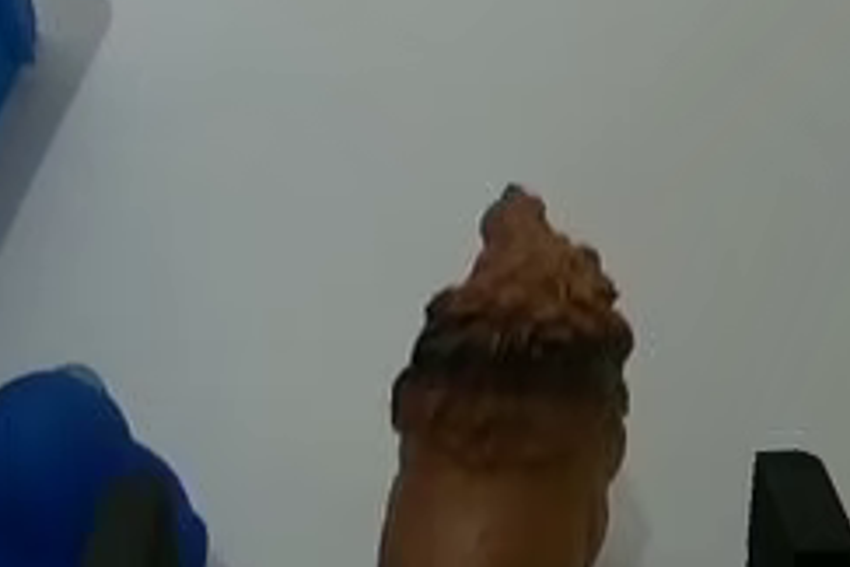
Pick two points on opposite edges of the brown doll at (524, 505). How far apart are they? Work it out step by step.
Actual span ~ 3.1 cm
Opposite edges: (394, 482), (607, 520)
Apparent span = sqrt((607 - 394)**2 + (520 - 482)**2) = 216 px
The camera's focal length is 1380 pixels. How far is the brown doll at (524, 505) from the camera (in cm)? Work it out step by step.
Depth = focal length * actual span / apparent span = 1380 * 3.1 / 216 = 19.8 cm
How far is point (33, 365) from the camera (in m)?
0.267
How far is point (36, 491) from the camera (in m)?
0.202
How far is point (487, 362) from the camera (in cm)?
18.4
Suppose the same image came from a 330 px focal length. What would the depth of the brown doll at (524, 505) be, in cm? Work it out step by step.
Depth = focal length * actual span / apparent span = 330 * 3.1 / 216 = 4.7 cm
